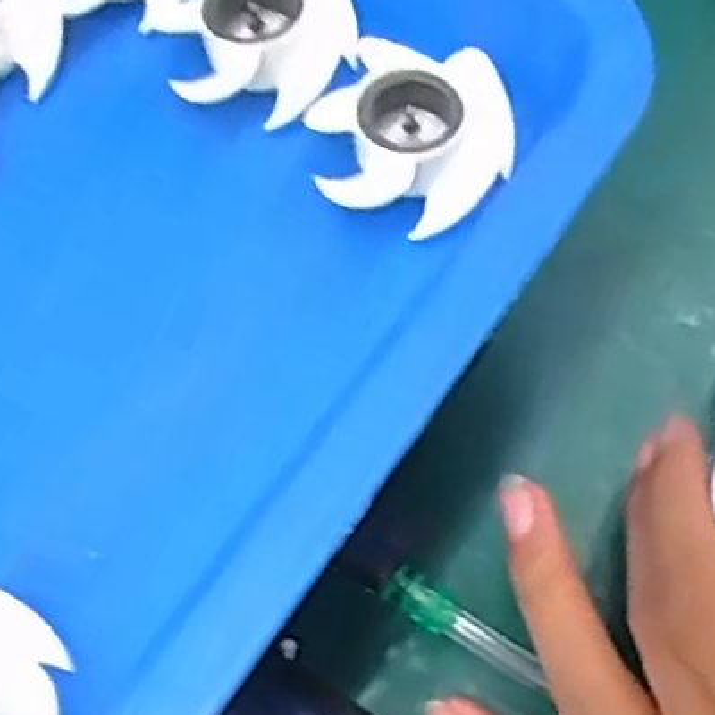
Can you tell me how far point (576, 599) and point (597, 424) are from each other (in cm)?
6.4

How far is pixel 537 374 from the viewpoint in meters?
0.298

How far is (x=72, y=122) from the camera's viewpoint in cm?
26.6

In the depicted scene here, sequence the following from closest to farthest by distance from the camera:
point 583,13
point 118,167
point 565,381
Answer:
point 583,13 → point 118,167 → point 565,381

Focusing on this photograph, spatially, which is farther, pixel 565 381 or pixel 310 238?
pixel 565 381

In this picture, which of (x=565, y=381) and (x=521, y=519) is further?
(x=565, y=381)

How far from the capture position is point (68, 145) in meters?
0.265

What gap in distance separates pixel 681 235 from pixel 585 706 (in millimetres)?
146

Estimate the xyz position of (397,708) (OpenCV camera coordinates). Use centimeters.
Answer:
(1.0, 8.4, 26.9)

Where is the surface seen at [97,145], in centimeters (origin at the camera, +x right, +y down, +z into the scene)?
(-6.0, -4.9, 26.5)

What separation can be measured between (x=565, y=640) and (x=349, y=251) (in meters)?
0.096

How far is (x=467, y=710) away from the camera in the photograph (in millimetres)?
252

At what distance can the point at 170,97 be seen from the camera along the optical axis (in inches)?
10.39

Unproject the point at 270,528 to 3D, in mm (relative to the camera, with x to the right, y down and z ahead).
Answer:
(-15, 31, 206)

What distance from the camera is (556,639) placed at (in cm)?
23.7

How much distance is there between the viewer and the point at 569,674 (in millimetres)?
233

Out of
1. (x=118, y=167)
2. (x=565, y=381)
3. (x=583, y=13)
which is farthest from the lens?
(x=565, y=381)

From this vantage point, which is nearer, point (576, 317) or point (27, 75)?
point (27, 75)

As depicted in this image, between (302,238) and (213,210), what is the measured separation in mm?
23

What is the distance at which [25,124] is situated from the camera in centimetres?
26.6

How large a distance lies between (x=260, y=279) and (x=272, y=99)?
4.3cm

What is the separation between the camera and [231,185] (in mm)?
259

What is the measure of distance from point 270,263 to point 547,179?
0.213 feet
